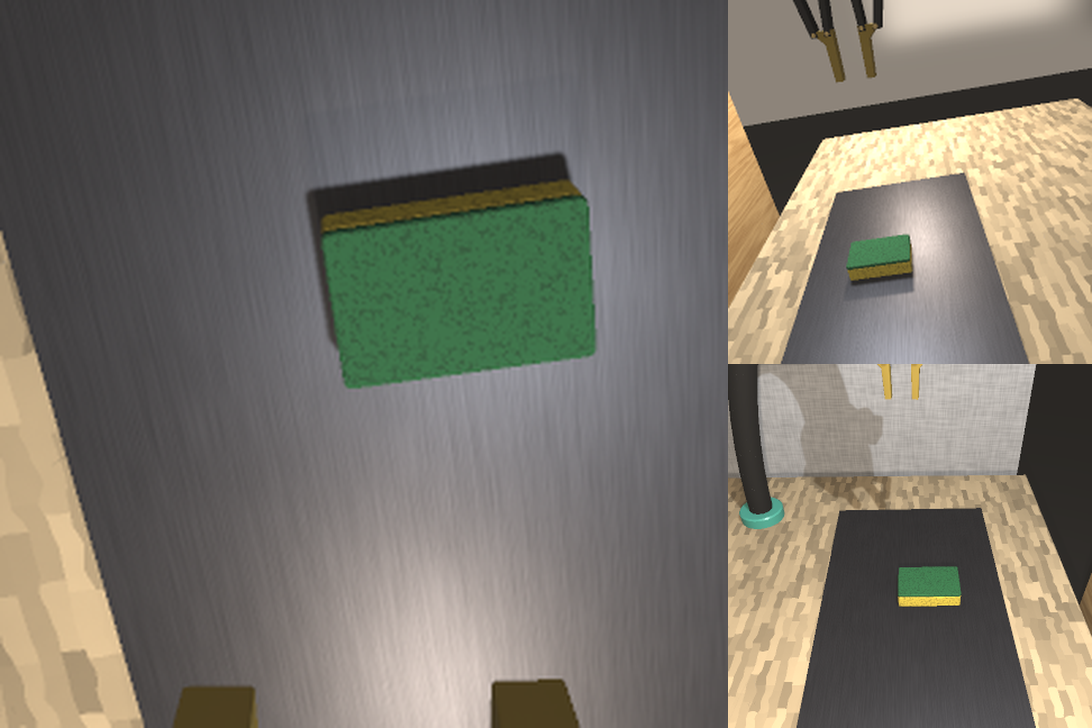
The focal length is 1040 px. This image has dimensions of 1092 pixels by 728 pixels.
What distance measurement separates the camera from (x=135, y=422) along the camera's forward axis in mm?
462

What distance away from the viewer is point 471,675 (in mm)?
524

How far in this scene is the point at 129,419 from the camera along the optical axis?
46.2cm

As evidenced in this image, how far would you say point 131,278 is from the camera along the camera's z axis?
0.43 meters

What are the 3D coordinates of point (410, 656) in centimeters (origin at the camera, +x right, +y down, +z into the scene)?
(2.3, 14.4, 51.8)

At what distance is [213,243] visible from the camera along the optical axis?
430mm

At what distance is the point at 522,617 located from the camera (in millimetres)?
511

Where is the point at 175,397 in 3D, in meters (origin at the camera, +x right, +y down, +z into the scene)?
(-0.084, 0.015, 0.458)

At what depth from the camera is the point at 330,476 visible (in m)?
0.48

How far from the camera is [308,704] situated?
0.53 meters

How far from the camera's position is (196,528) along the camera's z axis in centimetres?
48.5

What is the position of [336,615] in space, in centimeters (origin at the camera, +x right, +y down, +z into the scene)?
(-1.4, 12.2, 50.7)
